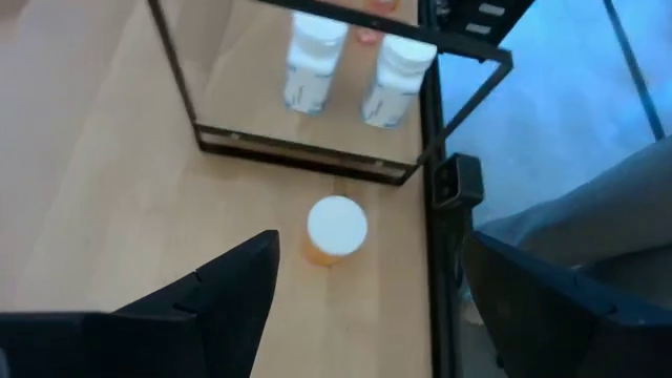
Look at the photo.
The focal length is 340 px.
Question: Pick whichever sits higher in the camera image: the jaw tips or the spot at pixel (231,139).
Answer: The spot at pixel (231,139) is higher in the camera image.

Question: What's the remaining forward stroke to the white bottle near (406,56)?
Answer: The white bottle near (406,56): 16.9 centimeters.

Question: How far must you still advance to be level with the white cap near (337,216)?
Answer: That'd be 13.7 centimeters.

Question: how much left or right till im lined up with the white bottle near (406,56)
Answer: Around 3.9 centimeters right.

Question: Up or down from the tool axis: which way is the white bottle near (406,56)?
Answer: The gripper should go up.

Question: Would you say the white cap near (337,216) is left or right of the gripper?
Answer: From what I can see, left.

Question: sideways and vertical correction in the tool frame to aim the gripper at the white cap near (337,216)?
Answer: Move 1.2 centimeters left and 4.9 centimeters down.

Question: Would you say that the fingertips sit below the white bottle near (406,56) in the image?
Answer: Yes.

